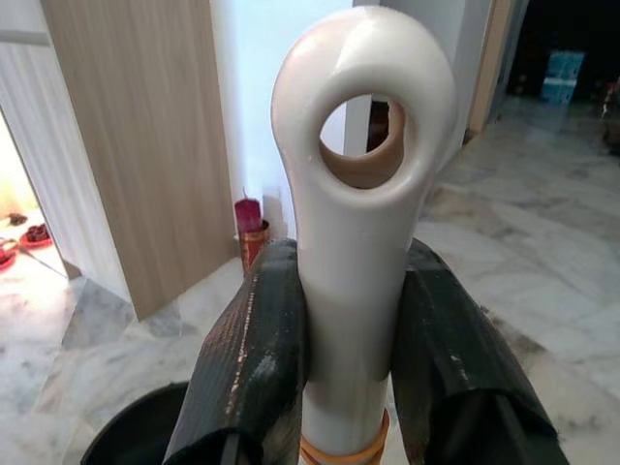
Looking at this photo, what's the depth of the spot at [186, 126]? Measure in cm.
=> Around 109.2 cm
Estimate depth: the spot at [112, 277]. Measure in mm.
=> Around 1100 mm
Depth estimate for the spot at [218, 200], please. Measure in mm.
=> Around 1276 mm
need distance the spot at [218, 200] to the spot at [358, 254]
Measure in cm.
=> Around 125.8 cm
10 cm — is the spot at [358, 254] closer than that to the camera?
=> Yep
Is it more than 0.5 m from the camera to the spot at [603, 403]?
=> Yep
